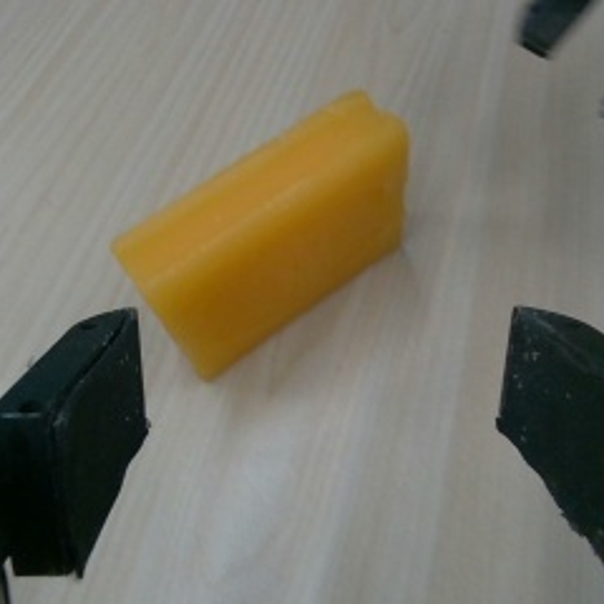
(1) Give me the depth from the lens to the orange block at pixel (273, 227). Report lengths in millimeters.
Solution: 183 mm
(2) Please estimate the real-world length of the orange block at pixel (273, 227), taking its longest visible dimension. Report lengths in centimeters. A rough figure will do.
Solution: 11 cm
